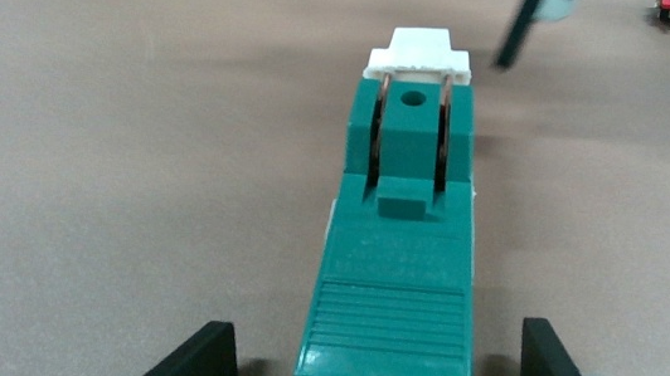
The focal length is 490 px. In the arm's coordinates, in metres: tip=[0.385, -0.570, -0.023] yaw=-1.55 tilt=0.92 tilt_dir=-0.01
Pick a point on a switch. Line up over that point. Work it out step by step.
Switch: at (396, 258)
Spot straight below the gripper: (376, 345)
Gap right in the picture ~ 0.007 m
Gap up in the picture ~ 0.004 m
Picture right, in the arm's axes = (cos(yaw), sin(yaw)) = (cos(-1.55), sin(-1.55)) = (0.021, -1.000)
Picture up, in the arm's axes = (-sin(yaw), cos(yaw)) = (1.000, 0.021)
Move = gap right * picture right + gap up * picture up = 0.007 * (0.021, -1.000) + 0.004 * (1.000, 0.021) = (0.004, -0.007) m
Target = tip + move = (0.385, -0.570) + (0.004, -0.007) = (0.389, -0.577) m
Distance to move = sqrt(0.004**2 + (-0.007)**2) = 0.008 m
Lined up to begin with (within 0.02 m)? 0.008 < 0.02, so yes
